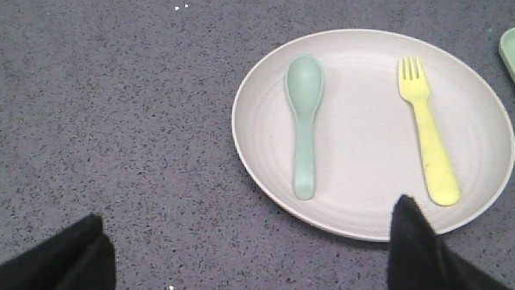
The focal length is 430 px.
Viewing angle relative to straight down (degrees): 39
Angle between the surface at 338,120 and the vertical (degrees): 88
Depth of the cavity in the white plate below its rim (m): 0.03
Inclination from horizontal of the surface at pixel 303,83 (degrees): 18
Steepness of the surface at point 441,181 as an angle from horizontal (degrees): 13
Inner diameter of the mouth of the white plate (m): 0.22
